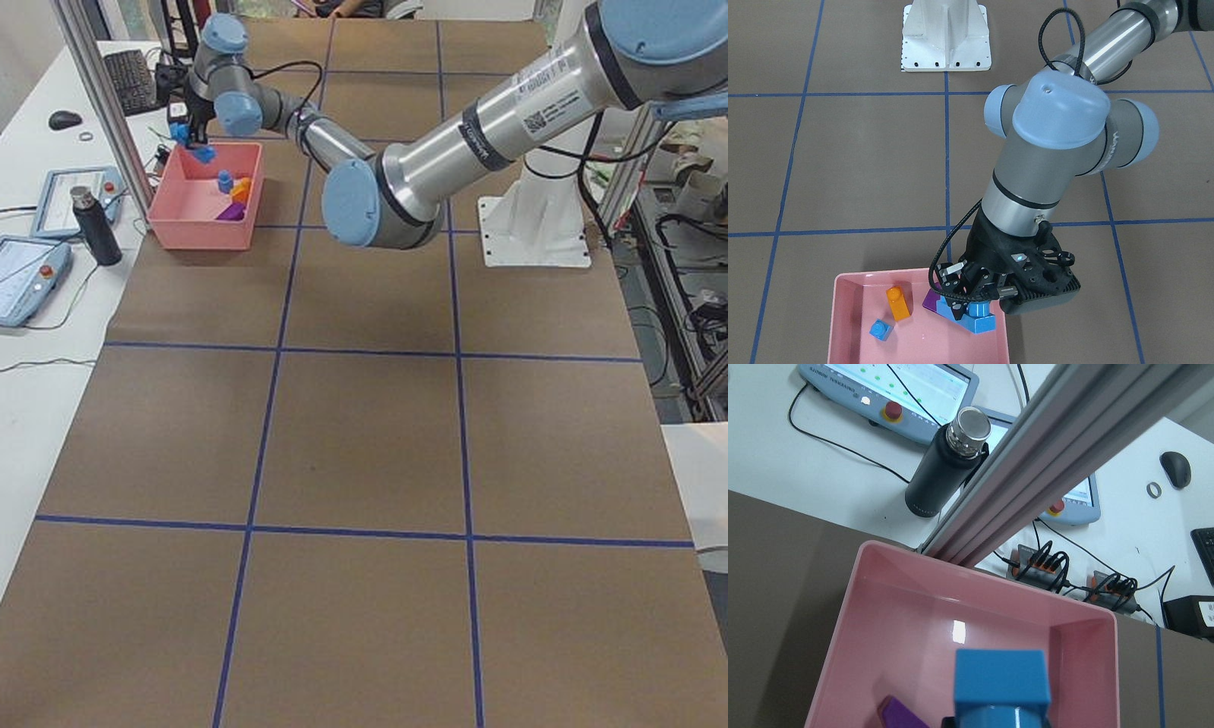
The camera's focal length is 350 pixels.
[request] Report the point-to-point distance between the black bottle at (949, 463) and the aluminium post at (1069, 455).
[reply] 25.7 centimetres
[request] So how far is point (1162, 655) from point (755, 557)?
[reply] 62.1 centimetres
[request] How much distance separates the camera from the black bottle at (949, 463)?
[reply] 47.6 centimetres
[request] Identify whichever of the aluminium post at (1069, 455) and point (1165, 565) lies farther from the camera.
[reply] Point (1165, 565)
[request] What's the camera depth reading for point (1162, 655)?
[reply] 59.1 centimetres
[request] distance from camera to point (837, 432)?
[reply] 62.2 centimetres
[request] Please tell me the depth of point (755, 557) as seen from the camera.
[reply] 40.4 centimetres
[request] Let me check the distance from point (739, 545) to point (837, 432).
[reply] 30.0 centimetres
